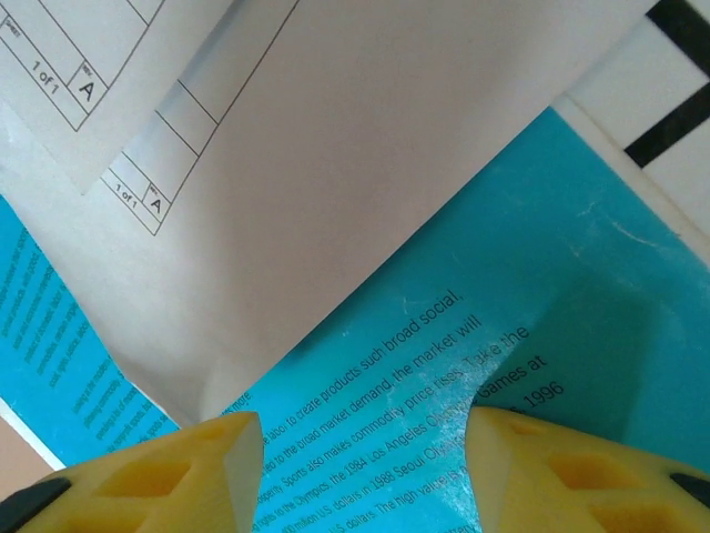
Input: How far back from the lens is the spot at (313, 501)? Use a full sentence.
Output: The camera sees the spot at (313, 501) at a depth of 120 millimetres.
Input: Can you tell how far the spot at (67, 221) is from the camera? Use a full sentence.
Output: The spot at (67, 221) is at a depth of 120 millimetres.
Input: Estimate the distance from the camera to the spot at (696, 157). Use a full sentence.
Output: By my estimate, the spot at (696, 157) is 61 millimetres from the camera.
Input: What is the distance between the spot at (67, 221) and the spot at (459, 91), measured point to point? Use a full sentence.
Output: A string stretched from the spot at (67, 221) to the spot at (459, 91) would measure 110 millimetres.
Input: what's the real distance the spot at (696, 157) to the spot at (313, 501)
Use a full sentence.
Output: The vector from the spot at (696, 157) to the spot at (313, 501) has a length of 116 millimetres.
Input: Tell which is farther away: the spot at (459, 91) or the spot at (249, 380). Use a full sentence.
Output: Between the spot at (249, 380) and the spot at (459, 91), the one that lies farther from the camera is the spot at (249, 380).
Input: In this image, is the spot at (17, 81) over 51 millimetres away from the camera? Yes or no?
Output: yes
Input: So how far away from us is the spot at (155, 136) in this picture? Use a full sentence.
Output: In this image, the depth of the spot at (155, 136) is roughly 98 millimetres.
